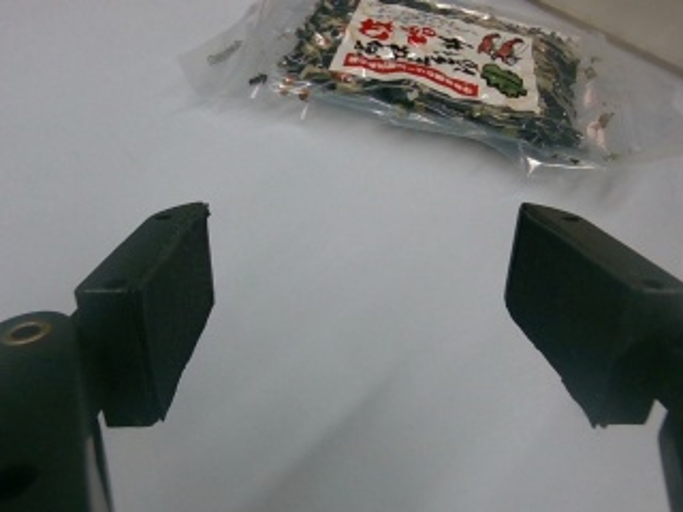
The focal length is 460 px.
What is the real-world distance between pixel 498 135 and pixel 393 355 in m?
0.134

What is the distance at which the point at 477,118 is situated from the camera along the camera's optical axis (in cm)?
24.5

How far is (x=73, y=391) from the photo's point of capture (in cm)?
6.0

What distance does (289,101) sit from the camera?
0.850 ft

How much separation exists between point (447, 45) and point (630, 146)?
12.1cm

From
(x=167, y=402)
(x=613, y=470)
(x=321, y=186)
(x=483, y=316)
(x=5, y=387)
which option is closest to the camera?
(x=5, y=387)

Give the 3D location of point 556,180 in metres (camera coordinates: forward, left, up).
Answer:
(0.249, -0.115, 0.041)

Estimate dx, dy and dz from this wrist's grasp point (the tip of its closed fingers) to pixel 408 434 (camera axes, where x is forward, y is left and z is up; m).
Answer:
(0.048, -0.020, -0.064)

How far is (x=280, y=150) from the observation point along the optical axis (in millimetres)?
236

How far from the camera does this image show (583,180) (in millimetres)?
252

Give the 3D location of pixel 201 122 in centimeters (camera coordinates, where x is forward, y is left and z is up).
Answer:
(24.1, 7.3, 7.0)

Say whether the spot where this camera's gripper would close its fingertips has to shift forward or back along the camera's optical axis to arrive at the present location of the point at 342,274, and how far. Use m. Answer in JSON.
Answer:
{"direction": "forward", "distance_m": 0.085}

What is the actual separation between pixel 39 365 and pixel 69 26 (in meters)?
0.298

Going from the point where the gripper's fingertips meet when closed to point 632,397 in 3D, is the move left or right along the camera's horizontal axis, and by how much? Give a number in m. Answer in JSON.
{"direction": "right", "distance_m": 0.048}

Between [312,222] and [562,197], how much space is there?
0.132 m

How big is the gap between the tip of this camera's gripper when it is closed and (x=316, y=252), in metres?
0.091

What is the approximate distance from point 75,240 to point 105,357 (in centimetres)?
13.4

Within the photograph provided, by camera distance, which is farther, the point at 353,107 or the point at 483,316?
the point at 353,107

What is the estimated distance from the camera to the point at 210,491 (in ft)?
0.447

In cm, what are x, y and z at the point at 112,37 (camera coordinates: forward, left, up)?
(28.1, 14.1, 13.5)

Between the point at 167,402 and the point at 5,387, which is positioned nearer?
the point at 5,387

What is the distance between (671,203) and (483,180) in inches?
4.10

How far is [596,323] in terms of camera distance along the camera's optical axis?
81 millimetres

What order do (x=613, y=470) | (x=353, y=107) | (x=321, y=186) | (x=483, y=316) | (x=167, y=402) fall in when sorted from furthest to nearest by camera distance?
(x=353, y=107)
(x=321, y=186)
(x=483, y=316)
(x=613, y=470)
(x=167, y=402)

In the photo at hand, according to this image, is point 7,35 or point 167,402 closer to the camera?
point 167,402

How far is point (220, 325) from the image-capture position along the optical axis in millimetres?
171

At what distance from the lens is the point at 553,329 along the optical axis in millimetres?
93
